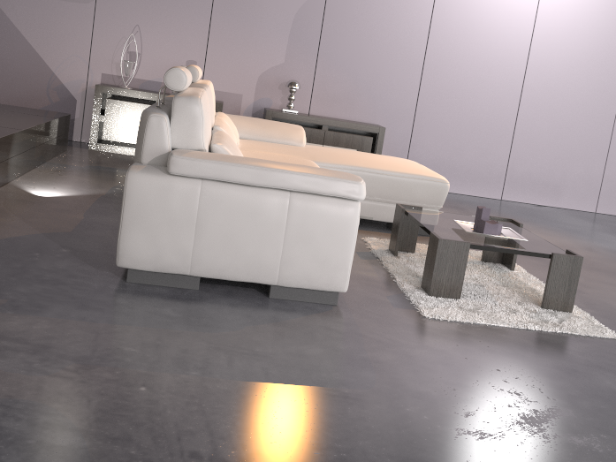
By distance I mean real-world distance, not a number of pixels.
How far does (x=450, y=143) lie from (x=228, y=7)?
2426 millimetres

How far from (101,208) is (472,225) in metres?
2.04

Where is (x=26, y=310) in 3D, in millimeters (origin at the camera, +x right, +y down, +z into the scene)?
(-933, 263, 2650)

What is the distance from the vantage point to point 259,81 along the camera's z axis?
713 centimetres

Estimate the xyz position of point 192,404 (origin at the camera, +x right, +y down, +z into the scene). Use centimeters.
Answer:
(-31, 46, 213)

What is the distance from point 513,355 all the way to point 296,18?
4.84 m

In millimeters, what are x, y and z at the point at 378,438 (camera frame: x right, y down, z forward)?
(187, 548, 2087)

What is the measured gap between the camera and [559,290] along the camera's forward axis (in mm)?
3606

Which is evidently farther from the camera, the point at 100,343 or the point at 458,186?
the point at 458,186

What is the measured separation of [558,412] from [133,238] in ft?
5.47

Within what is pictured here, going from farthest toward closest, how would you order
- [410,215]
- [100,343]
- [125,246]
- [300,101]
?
[300,101], [410,215], [125,246], [100,343]

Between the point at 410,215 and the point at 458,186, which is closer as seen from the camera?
the point at 410,215

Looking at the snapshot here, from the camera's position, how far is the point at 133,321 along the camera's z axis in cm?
269

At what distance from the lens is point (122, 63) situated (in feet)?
22.9

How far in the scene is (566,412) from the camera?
2.46 m

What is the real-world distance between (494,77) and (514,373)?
16.8ft

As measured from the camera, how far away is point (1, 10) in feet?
22.2

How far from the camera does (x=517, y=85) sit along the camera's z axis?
291 inches

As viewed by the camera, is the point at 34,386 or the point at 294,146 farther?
the point at 294,146

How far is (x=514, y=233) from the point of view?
3.90 meters

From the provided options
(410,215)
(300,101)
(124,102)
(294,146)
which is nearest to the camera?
(410,215)

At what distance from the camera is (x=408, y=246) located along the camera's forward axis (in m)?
4.42

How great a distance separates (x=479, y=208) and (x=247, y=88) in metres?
3.73
